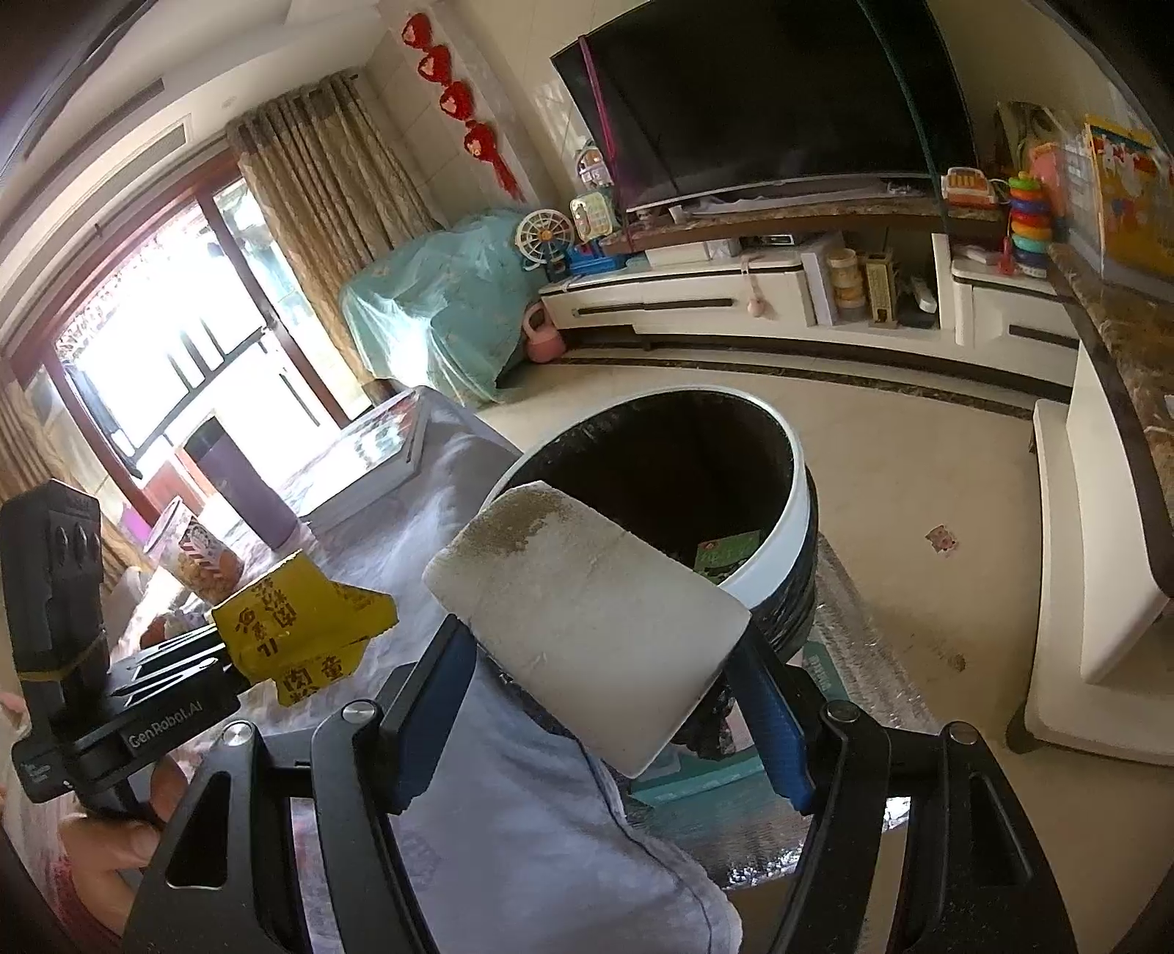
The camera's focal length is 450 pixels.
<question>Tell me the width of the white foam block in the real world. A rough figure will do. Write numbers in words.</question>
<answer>Forty-two millimetres</answer>
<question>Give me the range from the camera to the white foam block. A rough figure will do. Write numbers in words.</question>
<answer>Ninety millimetres</answer>
